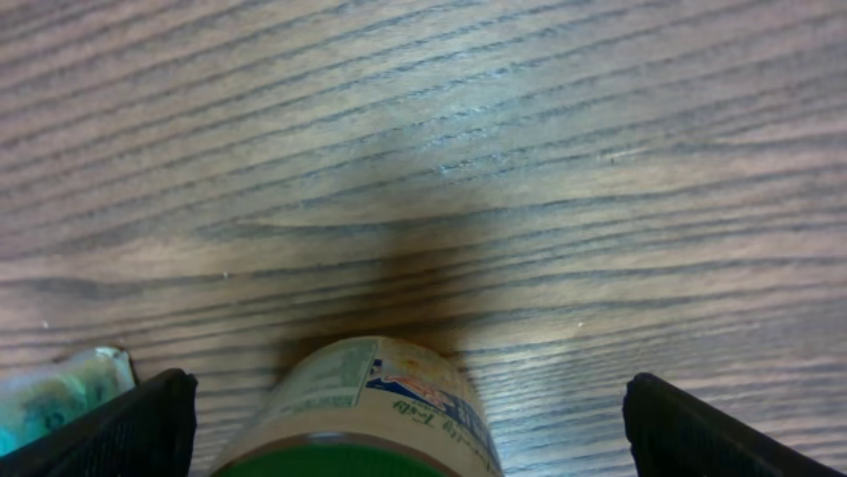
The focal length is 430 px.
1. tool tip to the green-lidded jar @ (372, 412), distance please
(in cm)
1.6cm
